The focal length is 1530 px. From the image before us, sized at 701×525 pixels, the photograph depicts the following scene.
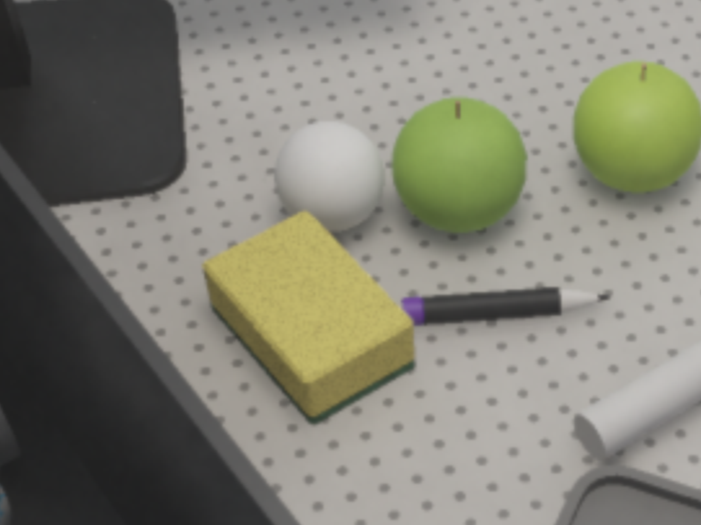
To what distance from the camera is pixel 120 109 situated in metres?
0.883

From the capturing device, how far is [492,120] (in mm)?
781

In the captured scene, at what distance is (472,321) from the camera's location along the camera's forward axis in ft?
2.533

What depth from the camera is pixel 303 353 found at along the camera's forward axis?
720mm

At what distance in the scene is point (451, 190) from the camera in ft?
2.531

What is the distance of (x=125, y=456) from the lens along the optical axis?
0.608 meters

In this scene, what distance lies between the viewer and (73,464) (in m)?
0.727
